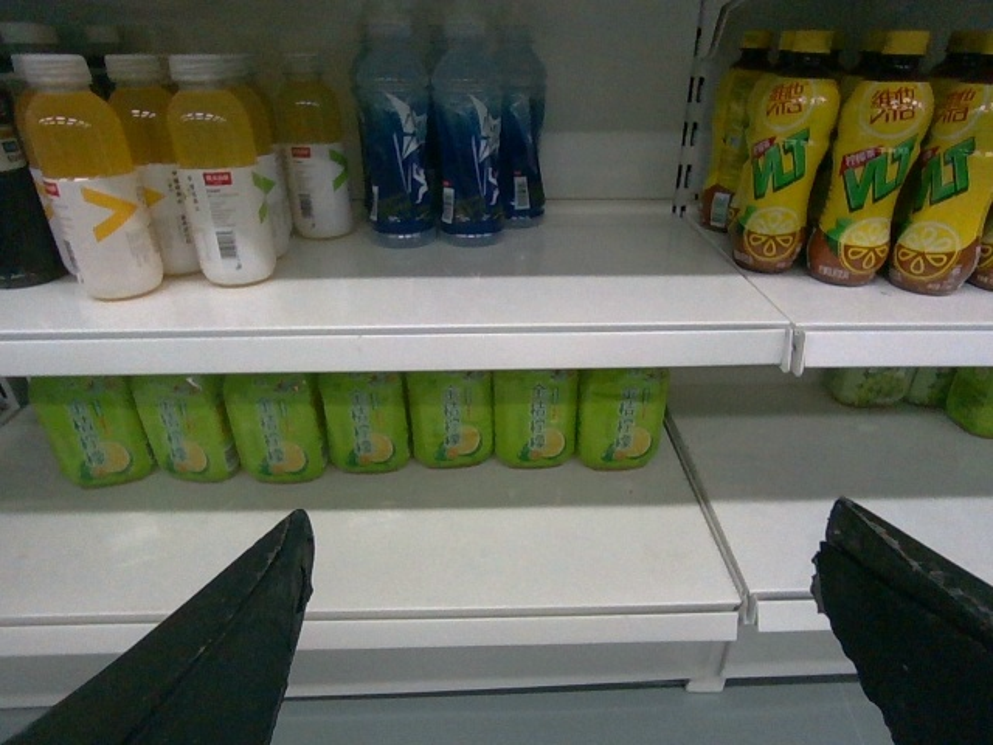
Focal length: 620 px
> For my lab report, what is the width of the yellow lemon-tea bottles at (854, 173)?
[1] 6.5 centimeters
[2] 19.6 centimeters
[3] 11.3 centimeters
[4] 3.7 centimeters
[1] 6.5 centimeters
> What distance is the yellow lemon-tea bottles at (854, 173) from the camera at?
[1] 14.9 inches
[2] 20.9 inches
[2] 20.9 inches
